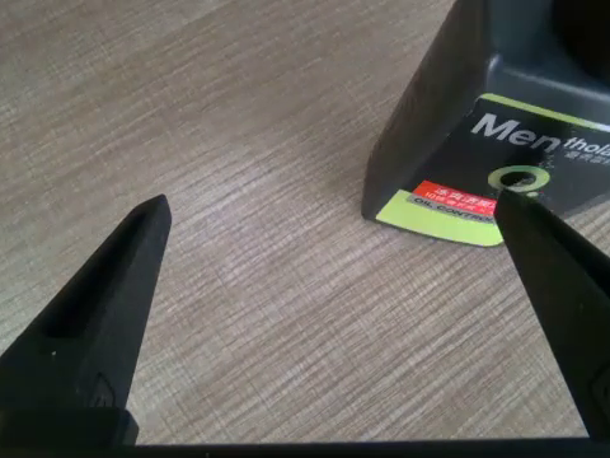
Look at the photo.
Operator: Locate the dark grey container and estimate the distance from the camera (inches).
Robot: 542,115, 3.9 inches
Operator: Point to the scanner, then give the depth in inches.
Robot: no scanner visible
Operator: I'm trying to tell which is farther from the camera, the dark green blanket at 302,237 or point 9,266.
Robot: no dark green blanket in this image
